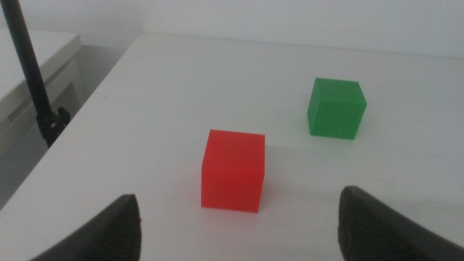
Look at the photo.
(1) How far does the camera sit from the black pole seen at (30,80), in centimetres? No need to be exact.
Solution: 40 centimetres
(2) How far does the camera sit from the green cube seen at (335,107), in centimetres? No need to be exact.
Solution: 35 centimetres
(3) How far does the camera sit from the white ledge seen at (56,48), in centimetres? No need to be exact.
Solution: 52 centimetres
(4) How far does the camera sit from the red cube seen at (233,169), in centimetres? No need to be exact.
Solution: 26 centimetres
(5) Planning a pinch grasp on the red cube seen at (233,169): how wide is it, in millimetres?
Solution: 49 millimetres
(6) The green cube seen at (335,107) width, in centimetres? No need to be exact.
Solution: 6 centimetres
